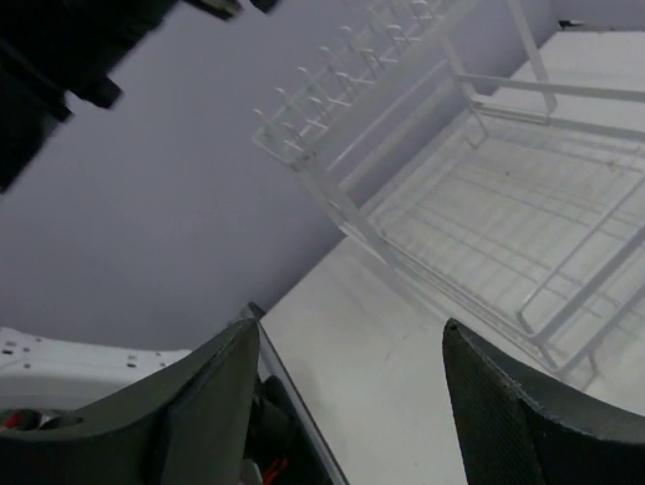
Prompt: Between the spot at column 341, row 263 and the spot at column 582, row 225, which is nearer the lens? Answer in JSON.
Response: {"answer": "spot at column 582, row 225"}

Prompt: What depth does the camera see the spot at column 483, row 453 at, in mm? Answer in JSON.
Response: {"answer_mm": 110}

Prompt: Determine whether the spot at column 331, row 272 is positioned farther from the camera than the spot at column 46, row 177. Answer in JSON.
Response: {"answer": true}

Prompt: depth of the spot at column 183, row 187
Give it in mm. Answer in JSON.
Response: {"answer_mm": 726}

Prompt: For this image, determine the depth of the spot at column 181, row 235. Give it in mm. Answer in JSON.
Response: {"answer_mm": 748}

Prompt: Checking: how far is the spot at column 183, row 187 from the spot at column 46, row 177, in mm? Answer in JSON.
Response: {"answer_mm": 172}

